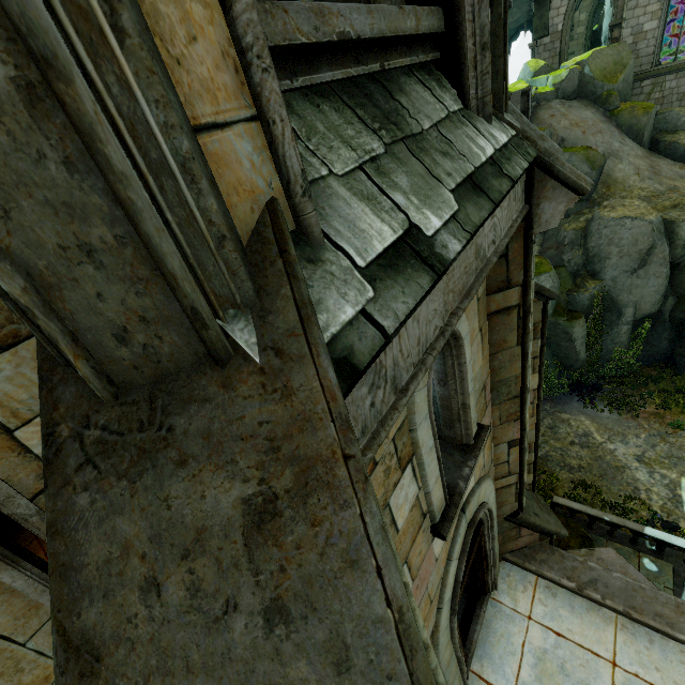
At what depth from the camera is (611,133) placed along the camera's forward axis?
19.9 m

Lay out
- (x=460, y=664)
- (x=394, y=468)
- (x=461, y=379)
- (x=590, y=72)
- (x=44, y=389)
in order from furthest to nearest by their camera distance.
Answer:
(x=590, y=72) > (x=460, y=664) > (x=461, y=379) > (x=394, y=468) > (x=44, y=389)

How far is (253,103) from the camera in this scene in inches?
44.3

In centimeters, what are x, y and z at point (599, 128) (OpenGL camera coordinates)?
(1498, 1243, -1994)

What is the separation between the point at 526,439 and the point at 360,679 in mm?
5467

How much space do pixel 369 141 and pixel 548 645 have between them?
8762 mm

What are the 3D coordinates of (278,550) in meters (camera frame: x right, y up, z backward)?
(-0.17, -0.55, -0.90)

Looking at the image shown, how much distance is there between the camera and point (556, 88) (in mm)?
20906

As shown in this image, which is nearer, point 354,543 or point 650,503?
point 354,543

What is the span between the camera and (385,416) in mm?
1642

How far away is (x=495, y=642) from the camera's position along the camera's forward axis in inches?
256

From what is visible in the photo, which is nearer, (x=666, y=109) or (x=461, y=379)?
(x=461, y=379)

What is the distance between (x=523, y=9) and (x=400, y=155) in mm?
55213

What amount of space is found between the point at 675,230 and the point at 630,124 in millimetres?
10414

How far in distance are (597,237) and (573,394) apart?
25.8 ft

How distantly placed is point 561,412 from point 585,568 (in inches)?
479

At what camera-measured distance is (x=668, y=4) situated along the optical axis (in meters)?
19.9

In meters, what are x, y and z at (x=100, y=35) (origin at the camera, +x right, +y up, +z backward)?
(-0.51, 0.65, -0.72)

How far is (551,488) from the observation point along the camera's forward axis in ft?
45.2

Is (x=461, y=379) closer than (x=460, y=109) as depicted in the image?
No

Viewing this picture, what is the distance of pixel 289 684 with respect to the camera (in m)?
0.82

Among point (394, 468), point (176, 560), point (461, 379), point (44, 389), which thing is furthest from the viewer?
point (461, 379)

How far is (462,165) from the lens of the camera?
226cm
